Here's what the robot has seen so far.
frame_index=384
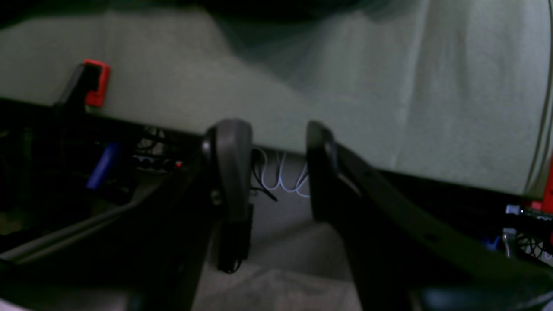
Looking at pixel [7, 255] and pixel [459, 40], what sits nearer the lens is pixel [7, 255].
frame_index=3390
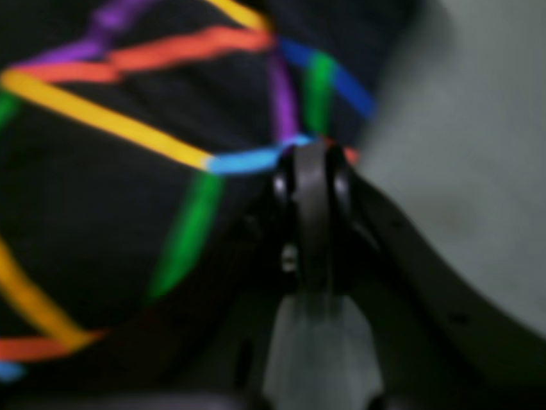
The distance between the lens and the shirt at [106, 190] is 5.2 inches.
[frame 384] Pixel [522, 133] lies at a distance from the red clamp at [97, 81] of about 13.4 inches.
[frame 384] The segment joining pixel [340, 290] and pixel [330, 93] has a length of 40.3 inches.
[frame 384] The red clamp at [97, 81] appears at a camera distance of 7.0 inches.
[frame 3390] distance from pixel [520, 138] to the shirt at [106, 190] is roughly 5.4 inches
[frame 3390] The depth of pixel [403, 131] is 4.3 inches.
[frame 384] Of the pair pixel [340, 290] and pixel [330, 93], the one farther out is pixel [340, 290].
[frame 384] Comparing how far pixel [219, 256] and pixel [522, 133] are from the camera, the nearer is pixel [522, 133].
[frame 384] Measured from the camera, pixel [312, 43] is 7.3 inches away.
